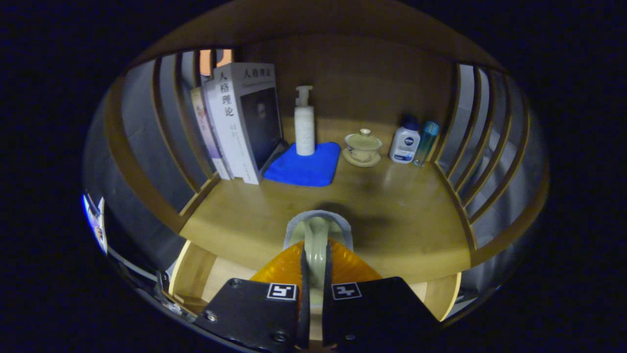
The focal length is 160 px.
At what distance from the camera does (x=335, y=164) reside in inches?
13.19

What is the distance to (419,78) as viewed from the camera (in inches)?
8.60

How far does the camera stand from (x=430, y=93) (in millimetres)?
237

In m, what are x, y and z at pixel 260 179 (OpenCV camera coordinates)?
(-0.117, 0.001, 0.310)

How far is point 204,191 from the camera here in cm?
26.8

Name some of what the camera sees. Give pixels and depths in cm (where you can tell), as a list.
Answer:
- lidded teacup (363, 147): 30.1 cm
- blue cloth (303, 169): 30.5 cm
- pump bottle (304, 122): 31.9 cm
- open drawer (220, 274)
- tabletop (401, 215): 23.3 cm

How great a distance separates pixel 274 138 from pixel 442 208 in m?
0.407

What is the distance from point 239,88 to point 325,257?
0.275 meters

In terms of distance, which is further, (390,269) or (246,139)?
(246,139)

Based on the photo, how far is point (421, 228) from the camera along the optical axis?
8.13 inches

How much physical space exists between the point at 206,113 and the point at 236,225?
8.98 inches

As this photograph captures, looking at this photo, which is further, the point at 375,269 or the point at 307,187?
the point at 307,187

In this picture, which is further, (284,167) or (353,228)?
(284,167)

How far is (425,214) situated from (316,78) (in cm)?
38.4

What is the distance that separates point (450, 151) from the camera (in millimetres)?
266

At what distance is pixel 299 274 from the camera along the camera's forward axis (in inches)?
3.23

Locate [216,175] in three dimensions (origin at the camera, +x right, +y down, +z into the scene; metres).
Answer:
(-0.229, -0.009, 0.304)

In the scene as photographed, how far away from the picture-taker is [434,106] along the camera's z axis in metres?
0.255
